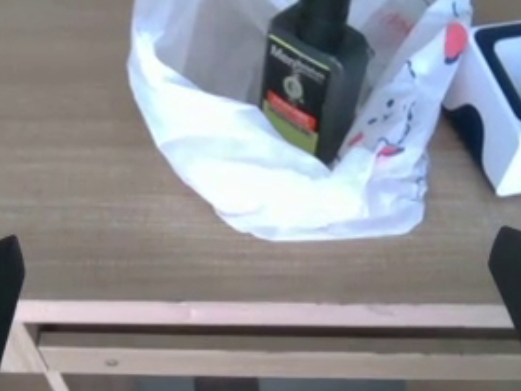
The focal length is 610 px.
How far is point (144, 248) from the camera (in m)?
0.402
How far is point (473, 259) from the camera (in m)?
0.401
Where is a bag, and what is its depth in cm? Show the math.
Location: (216, 175)
Opposite edges: (131, 87), (449, 87)
Apparent span = 449 - 131 = 318 px
Real span ≈ 21.2 cm
Distance = focal length × real span / apparent span = 610 × 21.2 / 318 = 40.7 cm
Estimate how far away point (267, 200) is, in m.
0.366
